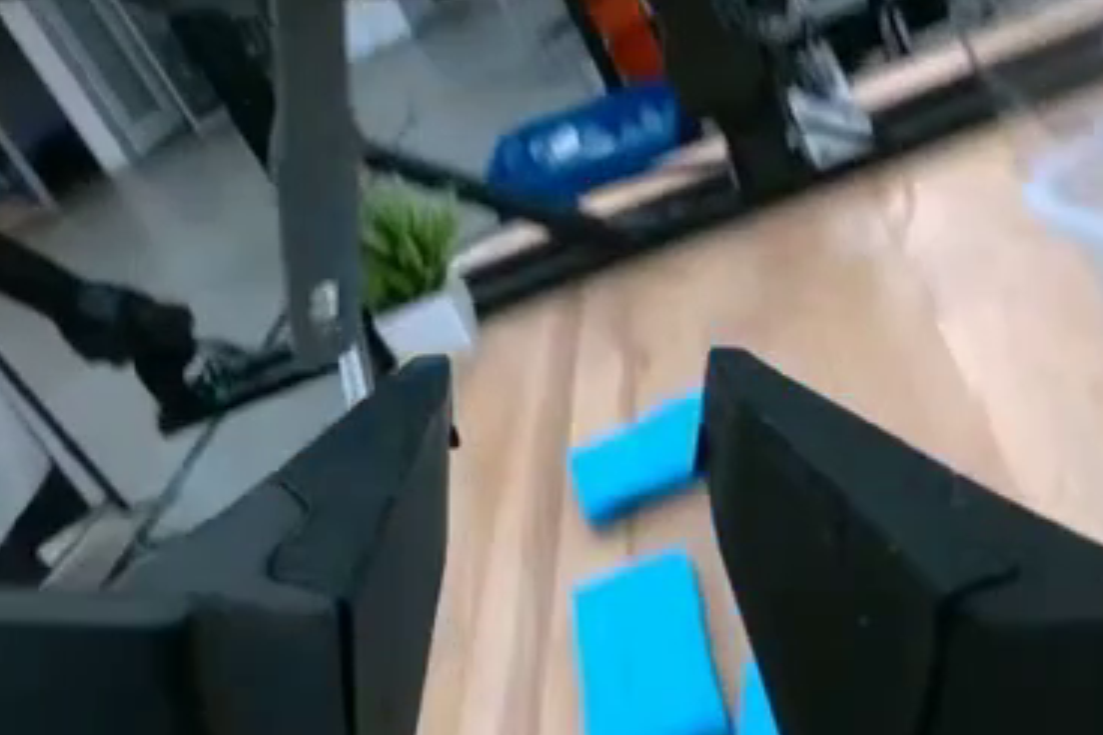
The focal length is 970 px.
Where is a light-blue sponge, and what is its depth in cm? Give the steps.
Position in the image: (645, 670)
Edge pixels: (580, 675), (708, 646)
Apparent size = sqrt((708 - 580)^2 + (675 - 646)^2) = 131 px
True size: about 6.0 cm
Depth = focal length * true size / apparent size = 970 * 6.0 / 131 = 44.4 cm
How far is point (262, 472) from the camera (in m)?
2.783
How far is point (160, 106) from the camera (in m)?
5.433
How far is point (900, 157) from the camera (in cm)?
74.3
